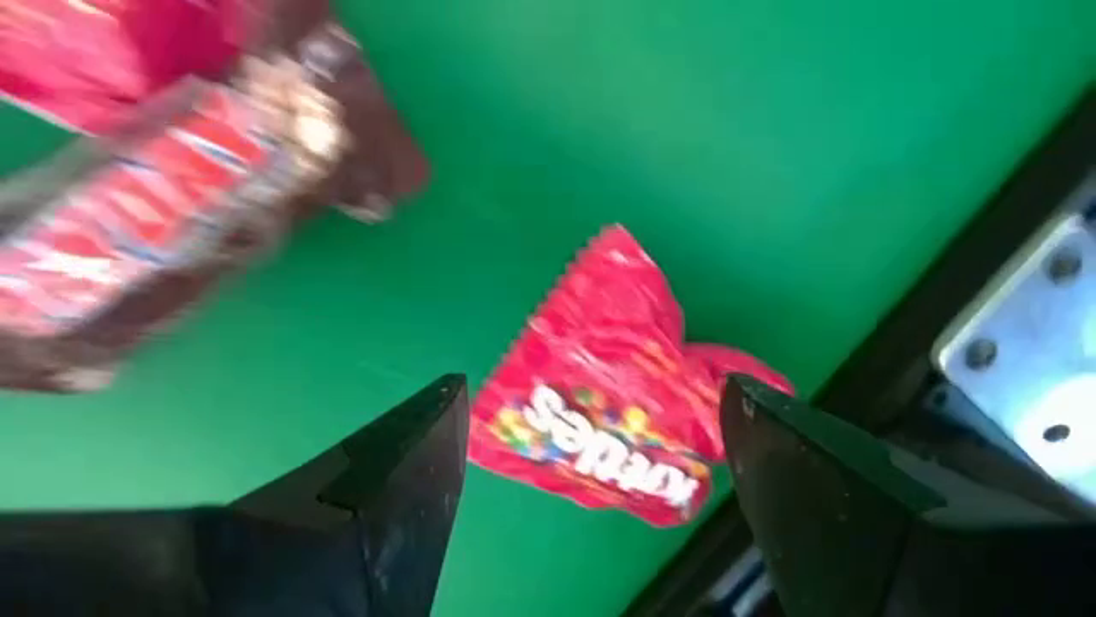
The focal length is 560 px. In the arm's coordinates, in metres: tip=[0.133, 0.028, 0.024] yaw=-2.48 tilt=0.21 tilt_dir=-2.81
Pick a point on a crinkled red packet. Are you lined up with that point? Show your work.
Crinkled red packet: at (600, 408)
Going straight down, the gripper lands at: (562, 326)
Offset right in the picture ≈ 0.008 m
Offset up in the picture ≈ -0.020 m
Picture right, in the arm's axes = (cos(yaw), sin(yaw)) = (cos(-2.48), sin(-2.48)) = (-0.789, -0.614)
Picture up, in the arm's axes = (-sin(yaw), cos(yaw)) = (0.614, -0.789)
Move = offset right · picture right + offset up · picture up = 0.008 · (-0.789, -0.614) + (-0.020) · (0.614, -0.789) = (-0.019, 0.011) m
New position = tip + move = (0.133, 0.028) + (-0.019, 0.011) = (0.114, 0.039) m
Length of the move = √((-0.019)² + 0.011²) = 0.022 m
Lined up (within 0.02 m)? 0.022 ≥ 0.02, so no
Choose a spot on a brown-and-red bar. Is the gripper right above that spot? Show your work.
Brown-and-red bar: at (190, 172)
Going straight down, the gripper lands at: (562, 326)
Offset right in the picture ≈ -0.072 m
Offset up in the picture ≈ 0.043 m
Picture right, in the arm's axes = (cos(yaw), sin(yaw)) = (cos(-2.48), sin(-2.48)) = (-0.789, -0.614)
Picture up, in the arm's axes = (-sin(yaw), cos(yaw)) = (0.614, -0.789)
Move = offset right · picture right + offset up · picture up = -0.072 · (-0.789, -0.614) + 0.043 · (0.614, -0.789) = (0.083, 0.010) m
New position = tip + move = (0.133, 0.028) + (0.083, 0.010) = (0.216, 0.038) m
Length of the move = √(0.083² + 0.010²) = 0.084 m
Lined up (within 0.02 m)? 0.084 ≥ 0.02, so no
